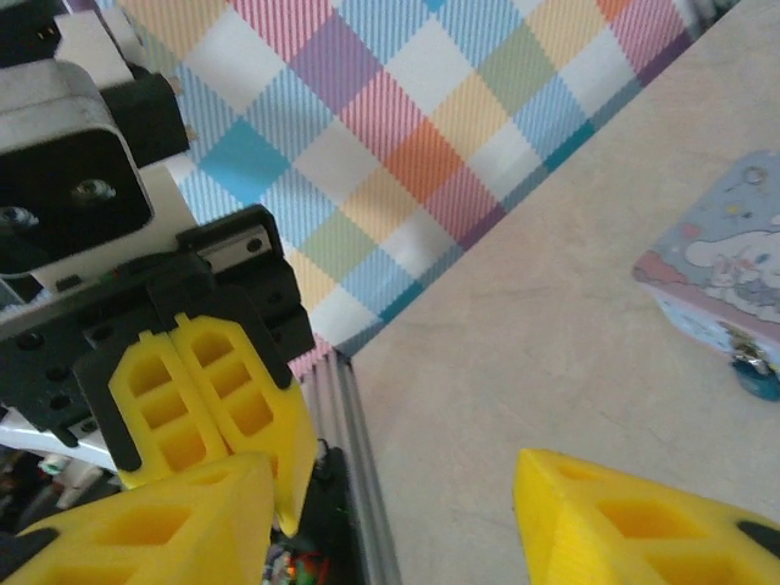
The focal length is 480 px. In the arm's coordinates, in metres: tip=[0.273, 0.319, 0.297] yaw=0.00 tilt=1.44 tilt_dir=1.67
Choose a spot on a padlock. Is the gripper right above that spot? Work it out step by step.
Padlock: pixel (755, 367)
Spot straight below the gripper: below the picture
Offset right in the picture: about 0.091 m
Offset up in the picture: about 0.159 m
Picture right, in the arm's axes = (cos(yaw), sin(yaw)) = (cos(0.00), sin(0.00)) = (1.000, 0.000)
Picture up, in the arm's axes = (-sin(yaw), cos(yaw)) = (0.000, 1.000)
Move = offset right * picture right + offset up * picture up = 0.091 * (1.000, 0.000) + 0.159 * (0.000, 1.000) = (0.091, 0.159) m
New position = tip + move = (0.273, 0.319) + (0.091, 0.159) = (0.364, 0.478) m
Length of the move = sqrt(0.091^2 + 0.159^2) = 0.183 m
Lined up (within 0.02 m)? 0.183 >= 0.02, so no
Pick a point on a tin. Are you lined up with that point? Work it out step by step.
Tin: pixel (720, 274)
Spot straight below the gripper: below the picture
Offset right in the picture: about 0.107 m
Offset up in the picture: about 0.200 m
Picture right, in the arm's axes = (cos(yaw), sin(yaw)) = (cos(0.00), sin(0.00)) = (1.000, 0.000)
Picture up, in the arm's axes = (-sin(yaw), cos(yaw)) = (0.000, 1.000)
Move = offset right * picture right + offset up * picture up = 0.107 * (1.000, 0.000) + 0.200 * (0.000, 1.000) = (0.107, 0.200) m
New position = tip + move = (0.273, 0.319) + (0.107, 0.200) = (0.380, 0.519) m
Length of the move = sqrt(0.107^2 + 0.200^2) = 0.227 m
Lined up (within 0.02 m)? 0.227 >= 0.02, so no
